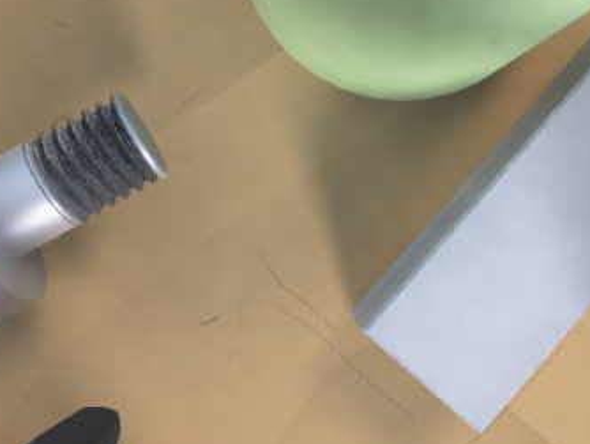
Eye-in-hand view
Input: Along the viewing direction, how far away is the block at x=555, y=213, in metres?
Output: ~0.140 metres
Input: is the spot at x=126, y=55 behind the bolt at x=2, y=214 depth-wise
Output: yes
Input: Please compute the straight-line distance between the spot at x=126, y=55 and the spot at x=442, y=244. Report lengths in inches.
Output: ~3.3 inches
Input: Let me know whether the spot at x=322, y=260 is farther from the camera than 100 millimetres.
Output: yes
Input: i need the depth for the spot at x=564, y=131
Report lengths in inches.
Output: ~5.5 inches
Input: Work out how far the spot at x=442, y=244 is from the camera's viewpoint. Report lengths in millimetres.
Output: ~140 millimetres
